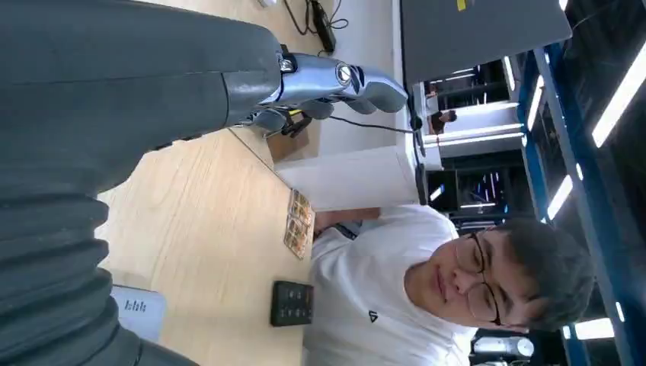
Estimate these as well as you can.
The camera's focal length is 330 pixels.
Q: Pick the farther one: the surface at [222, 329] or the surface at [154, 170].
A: the surface at [222, 329]
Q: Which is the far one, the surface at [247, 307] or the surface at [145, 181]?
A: the surface at [247, 307]
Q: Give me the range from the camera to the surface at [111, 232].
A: about 318 millimetres
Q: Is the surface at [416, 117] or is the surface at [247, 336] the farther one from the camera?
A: the surface at [416, 117]
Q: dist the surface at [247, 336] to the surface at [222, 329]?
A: about 68 millimetres
